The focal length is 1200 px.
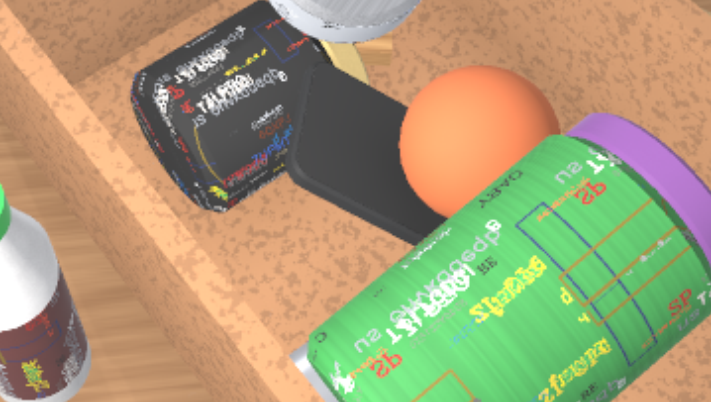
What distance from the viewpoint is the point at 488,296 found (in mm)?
417

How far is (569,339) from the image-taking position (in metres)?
0.416

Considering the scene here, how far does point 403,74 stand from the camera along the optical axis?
0.666 m

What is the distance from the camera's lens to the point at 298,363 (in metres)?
0.536

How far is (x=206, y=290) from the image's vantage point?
469 millimetres

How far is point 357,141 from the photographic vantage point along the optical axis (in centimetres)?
52.7

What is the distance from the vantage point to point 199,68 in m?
0.564

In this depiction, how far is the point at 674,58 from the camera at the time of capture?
0.560 metres

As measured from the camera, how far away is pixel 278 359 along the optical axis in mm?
457
